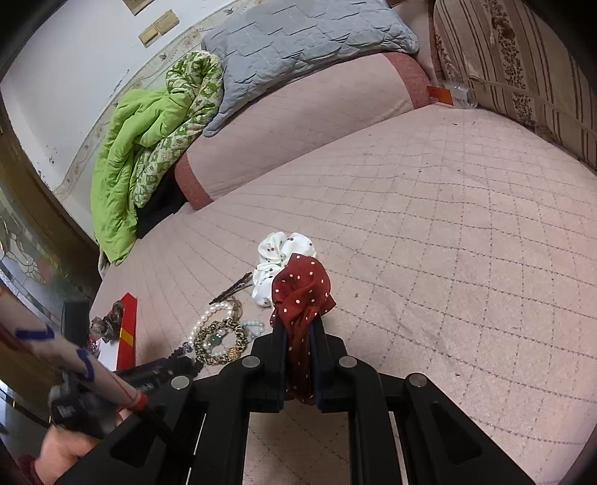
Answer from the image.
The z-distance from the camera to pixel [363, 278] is 21.1 centimeters.
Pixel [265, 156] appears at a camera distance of 54.7 centimeters.
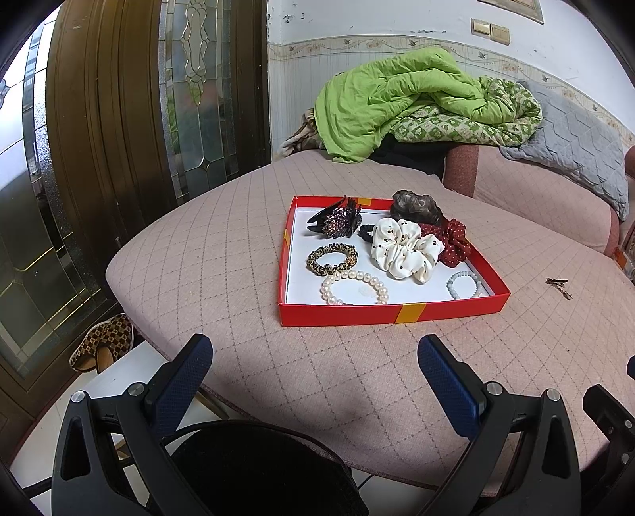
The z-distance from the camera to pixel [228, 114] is 85.9 centimeters.
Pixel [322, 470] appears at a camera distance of 12.8 centimeters.
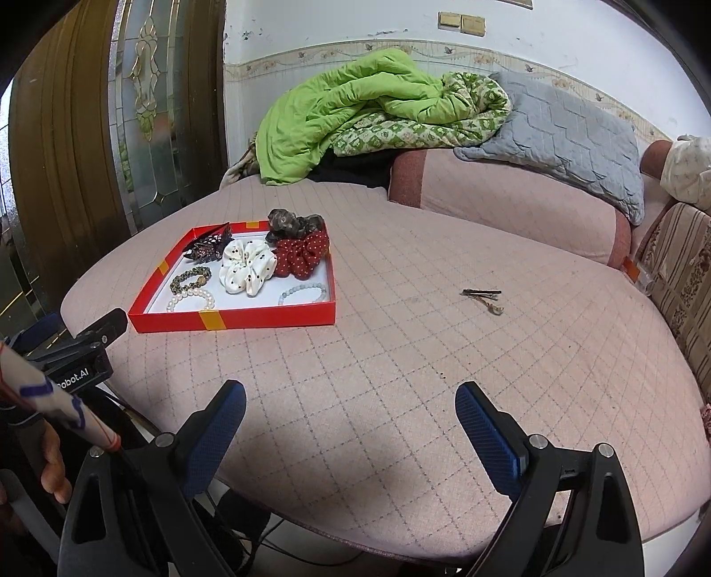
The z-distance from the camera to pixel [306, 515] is 15.6 centimeters.
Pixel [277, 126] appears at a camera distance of 72.0 centimeters.
